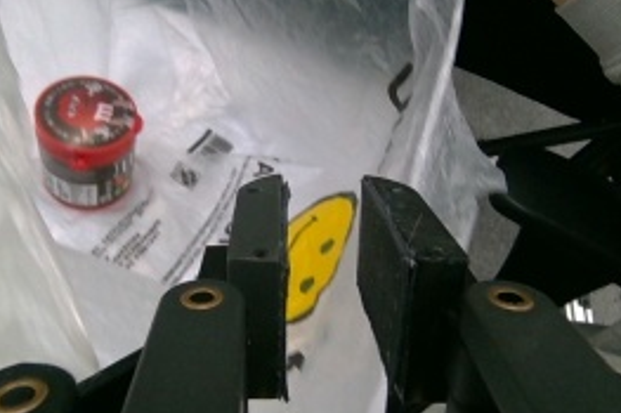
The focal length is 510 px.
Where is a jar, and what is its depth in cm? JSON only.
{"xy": [83, 142], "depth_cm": 31.9}
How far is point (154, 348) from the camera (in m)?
0.065
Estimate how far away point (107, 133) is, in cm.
32.6
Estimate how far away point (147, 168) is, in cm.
40.6
